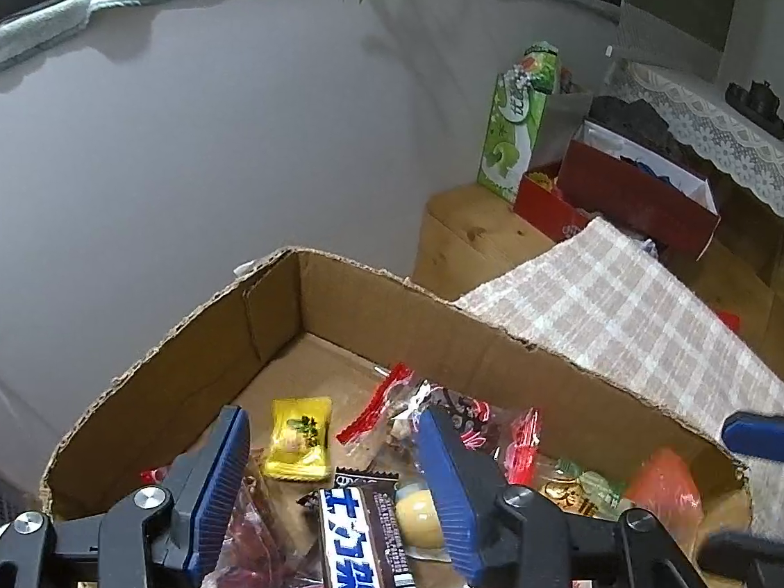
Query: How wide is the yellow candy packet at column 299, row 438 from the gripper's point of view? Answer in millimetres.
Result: I'd say 26 millimetres.
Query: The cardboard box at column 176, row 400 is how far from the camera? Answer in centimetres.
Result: 17.6 centimetres, roughly.
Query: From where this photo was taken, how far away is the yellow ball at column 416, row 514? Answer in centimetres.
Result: 15.6 centimetres, roughly.
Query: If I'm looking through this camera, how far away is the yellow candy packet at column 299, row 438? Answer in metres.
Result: 0.182 metres from the camera.
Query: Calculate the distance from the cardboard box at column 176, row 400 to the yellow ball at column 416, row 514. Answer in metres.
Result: That's roughly 0.113 metres.
